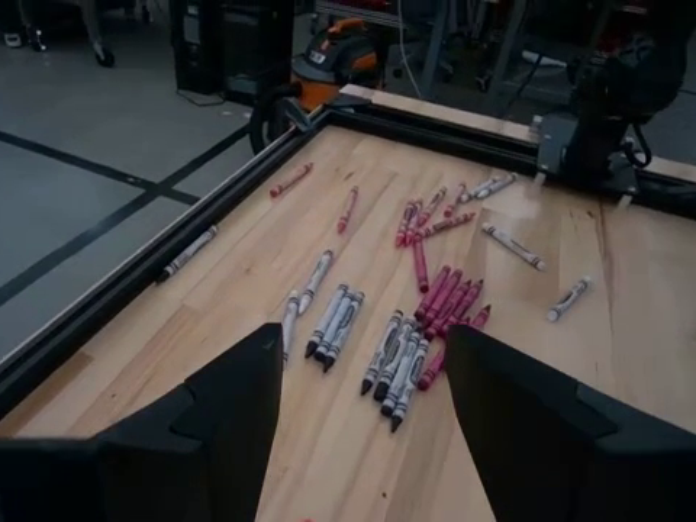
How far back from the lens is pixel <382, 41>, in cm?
239.2
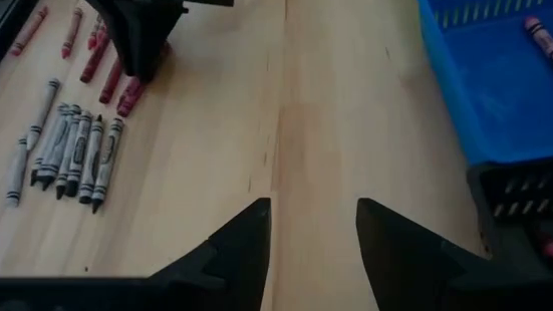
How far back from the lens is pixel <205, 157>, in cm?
25.8
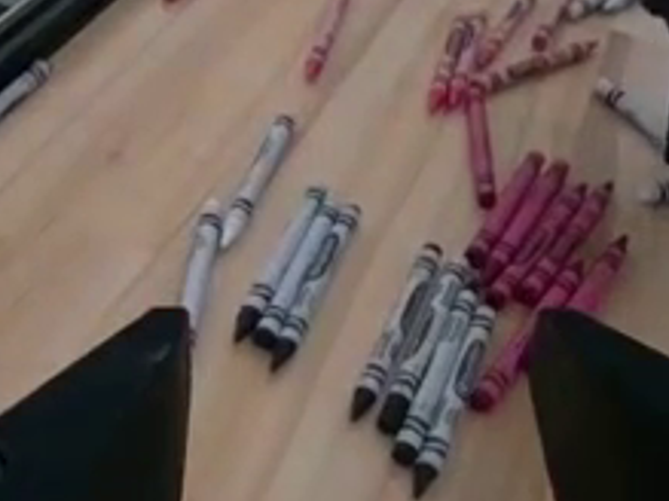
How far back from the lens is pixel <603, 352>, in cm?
9.5
